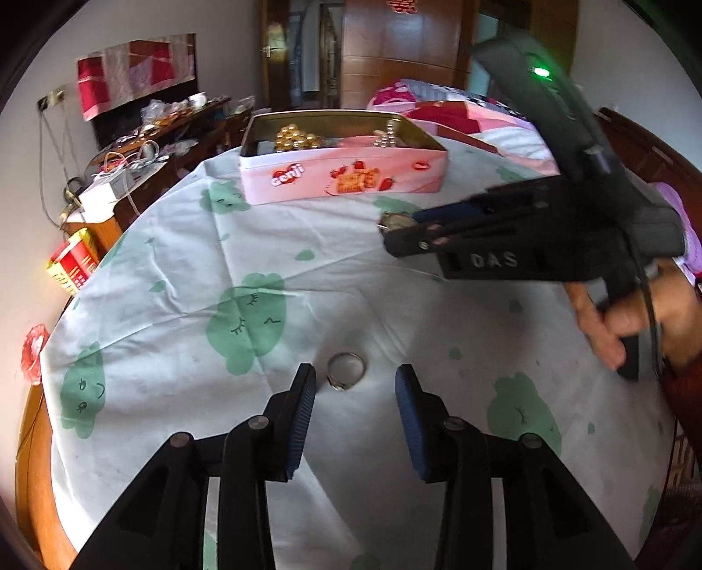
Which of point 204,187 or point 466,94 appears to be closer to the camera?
point 204,187

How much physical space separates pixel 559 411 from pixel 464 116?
89.4 centimetres

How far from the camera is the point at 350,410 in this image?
4.58 inches

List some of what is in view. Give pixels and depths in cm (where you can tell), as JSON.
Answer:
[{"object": "white cloth", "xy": [307, 280], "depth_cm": 16.5}, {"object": "ring", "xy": [347, 371]}]

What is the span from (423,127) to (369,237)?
0.52 m

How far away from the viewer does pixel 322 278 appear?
16.6 cm

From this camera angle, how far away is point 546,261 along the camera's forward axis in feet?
0.26

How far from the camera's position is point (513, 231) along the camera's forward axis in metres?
0.09

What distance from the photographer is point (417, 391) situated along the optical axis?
97 millimetres

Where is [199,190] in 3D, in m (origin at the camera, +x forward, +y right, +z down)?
(0.226, -0.157, -0.115)

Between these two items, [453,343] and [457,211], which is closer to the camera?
[453,343]

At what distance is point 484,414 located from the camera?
11.5cm

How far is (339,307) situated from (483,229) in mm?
88

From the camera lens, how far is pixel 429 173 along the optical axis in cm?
23.5

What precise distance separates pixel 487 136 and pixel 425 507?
85.1 centimetres

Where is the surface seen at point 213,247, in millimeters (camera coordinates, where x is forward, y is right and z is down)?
(179, -105, -41)

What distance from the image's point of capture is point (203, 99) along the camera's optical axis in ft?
3.19

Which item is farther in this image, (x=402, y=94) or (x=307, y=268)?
(x=402, y=94)
